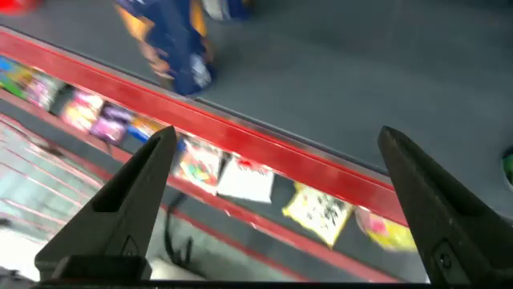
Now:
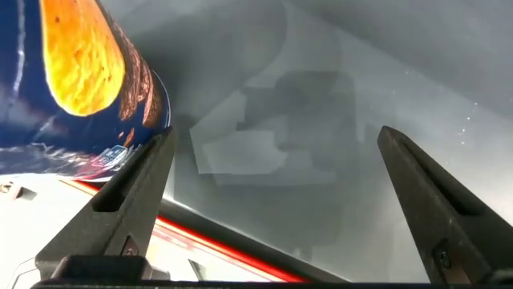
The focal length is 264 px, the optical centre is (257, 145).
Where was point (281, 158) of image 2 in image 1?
[249, 81]
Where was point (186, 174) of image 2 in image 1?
[202, 90]
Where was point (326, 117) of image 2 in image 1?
[274, 64]
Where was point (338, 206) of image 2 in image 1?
[280, 101]
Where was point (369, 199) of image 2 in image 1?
[298, 97]
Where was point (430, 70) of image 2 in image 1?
[337, 42]
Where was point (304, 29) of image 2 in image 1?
[264, 32]
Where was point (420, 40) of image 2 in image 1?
[331, 30]
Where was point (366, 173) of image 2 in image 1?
[296, 86]
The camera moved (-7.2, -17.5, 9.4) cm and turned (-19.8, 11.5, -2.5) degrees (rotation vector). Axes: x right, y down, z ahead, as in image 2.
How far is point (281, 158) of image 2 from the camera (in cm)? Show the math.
In image 1: (249, 81)
Lens distortion: small
Without the rotation = (249, 81) rotated by (19.8, -11.5, 2.5) degrees = (194, -35)
Disparity in y = -35 − 158 = -193 px
Pixels from centre = -35 − 145 = -180 px
Depth = (focal length × move down − pixels from centre × move ahead) ÷ disparity = (264 × (-17.5) − (-180) × 9.4) ÷ (-193) = (-4620 − (-1692)) ÷ (-193) = -2928 ÷ (-193) = 15.2 cm
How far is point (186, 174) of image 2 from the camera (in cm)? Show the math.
In image 1: (202, 90)
Lens distortion: small
Without the rotation = (202, 90) rotated by (19.8, -11.5, 2.5) degrees = (134, -30)
Disparity in y = -30 − 174 = -204 px
Pixels from centre = -30 − 145 = -175 px
Depth = (focal length × move down − pixels from centre × move ahead) ÷ disparity = (264 × (-17.5) − (-175) × 9.4) ÷ (-204) = (-4620 − (-1645)) ÷ (-204) = -2975 ÷ (-204) = 14.6 cm
